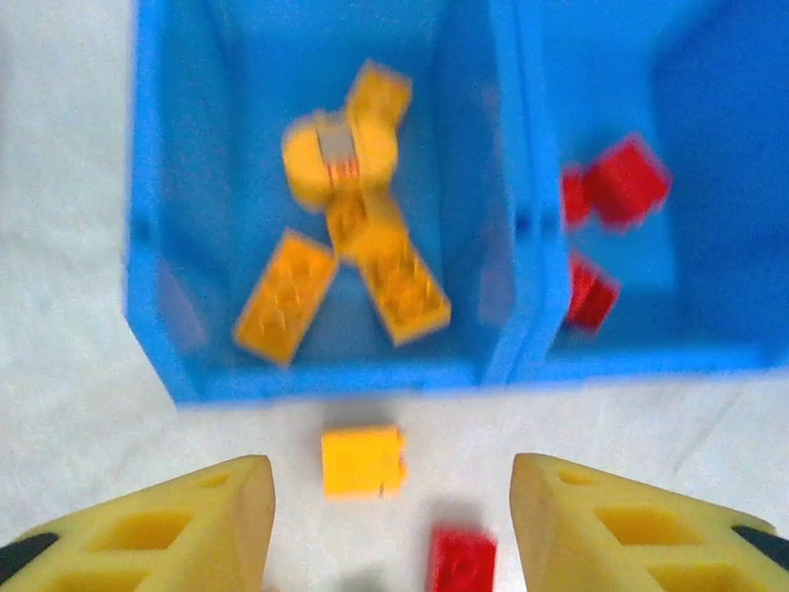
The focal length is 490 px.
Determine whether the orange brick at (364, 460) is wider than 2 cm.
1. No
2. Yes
2.
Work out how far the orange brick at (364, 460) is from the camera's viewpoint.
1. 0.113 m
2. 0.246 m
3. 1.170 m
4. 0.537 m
2.
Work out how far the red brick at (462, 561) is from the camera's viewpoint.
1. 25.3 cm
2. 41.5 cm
1.
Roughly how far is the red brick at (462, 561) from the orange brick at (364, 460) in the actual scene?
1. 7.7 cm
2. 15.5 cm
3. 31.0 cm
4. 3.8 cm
1.
